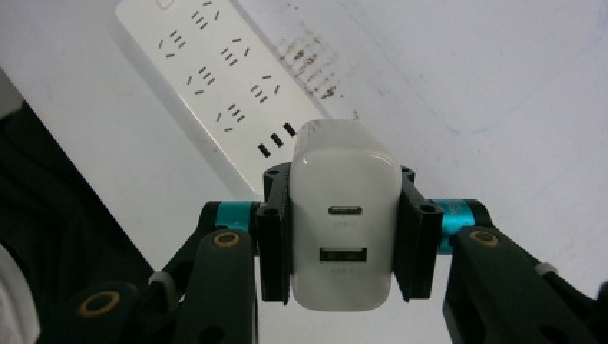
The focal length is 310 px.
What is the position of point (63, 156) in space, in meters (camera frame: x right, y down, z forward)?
(-0.291, -0.018, 0.376)

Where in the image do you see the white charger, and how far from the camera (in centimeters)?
[344,237], 9.0 centimeters

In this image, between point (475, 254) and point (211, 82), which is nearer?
point (475, 254)

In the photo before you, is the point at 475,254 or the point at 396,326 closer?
the point at 475,254

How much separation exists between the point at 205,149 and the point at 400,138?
0.18m

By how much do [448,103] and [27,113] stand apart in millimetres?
413

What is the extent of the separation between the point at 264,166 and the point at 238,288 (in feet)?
0.69

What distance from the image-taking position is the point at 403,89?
0.28 metres

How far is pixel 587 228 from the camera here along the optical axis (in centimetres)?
26.9

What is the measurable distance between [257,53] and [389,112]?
127 mm

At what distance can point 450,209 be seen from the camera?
0.09 metres

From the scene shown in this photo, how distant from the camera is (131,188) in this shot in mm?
301

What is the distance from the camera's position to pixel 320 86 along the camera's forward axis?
11.33 inches

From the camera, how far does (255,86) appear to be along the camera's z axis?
0.865ft

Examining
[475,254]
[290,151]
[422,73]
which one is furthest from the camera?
[422,73]

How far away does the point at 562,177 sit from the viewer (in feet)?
0.89

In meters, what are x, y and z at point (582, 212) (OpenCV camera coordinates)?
(0.244, 0.036, 0.270)

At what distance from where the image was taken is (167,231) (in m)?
0.30
